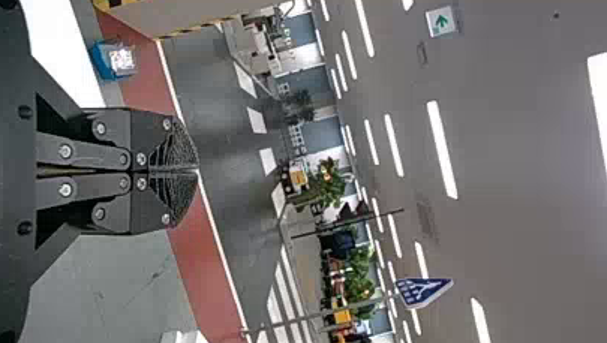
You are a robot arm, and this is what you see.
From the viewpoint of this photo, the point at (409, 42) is 431 centimeters away.
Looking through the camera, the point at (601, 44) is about 167 centimeters away.
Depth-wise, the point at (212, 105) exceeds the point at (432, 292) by 148 centimeters.
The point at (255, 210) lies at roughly 512 centimeters from the camera.
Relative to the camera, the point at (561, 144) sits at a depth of 213 centimeters.
